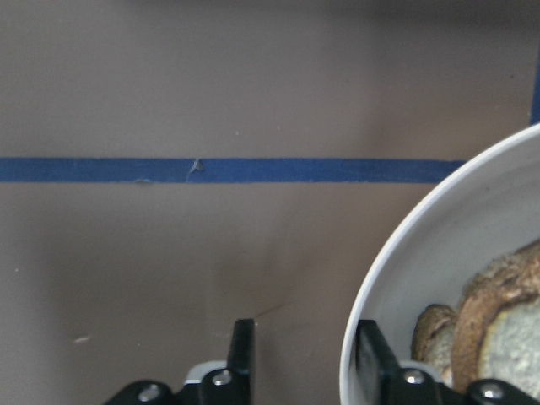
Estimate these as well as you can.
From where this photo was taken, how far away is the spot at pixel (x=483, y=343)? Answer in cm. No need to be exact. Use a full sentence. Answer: From the viewpoint of this photo, the spot at pixel (x=483, y=343) is 13cm away.
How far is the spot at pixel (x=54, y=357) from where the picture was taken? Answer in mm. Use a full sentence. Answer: The estimated depth of the spot at pixel (x=54, y=357) from the camera is 168mm.
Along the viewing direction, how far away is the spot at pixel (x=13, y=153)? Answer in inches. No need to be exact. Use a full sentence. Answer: The camera is separated from the spot at pixel (x=13, y=153) by 6in.
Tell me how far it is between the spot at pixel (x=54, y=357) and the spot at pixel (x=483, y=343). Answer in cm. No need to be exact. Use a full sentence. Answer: A straight line from the spot at pixel (x=54, y=357) to the spot at pixel (x=483, y=343) would be 17cm long.
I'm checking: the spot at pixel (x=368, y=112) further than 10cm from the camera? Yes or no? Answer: yes
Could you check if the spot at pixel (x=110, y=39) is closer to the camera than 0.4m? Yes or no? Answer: yes
